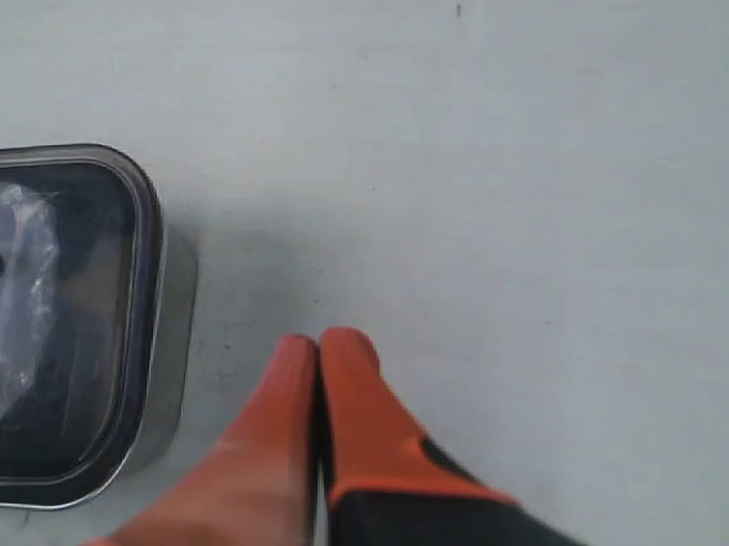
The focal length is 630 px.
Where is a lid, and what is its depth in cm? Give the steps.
Pixel: (73, 219)
Endpoints: (34, 149), (34, 505)
Size in pixels = 505 - 149 = 356 px
Actual size ≈ 15.4 cm
Depth = focal length * actual size / size in pixels = 630 * 15.4 / 356 = 27.3 cm
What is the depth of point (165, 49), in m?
0.41
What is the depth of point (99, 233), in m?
0.28
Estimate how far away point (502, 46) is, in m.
0.36
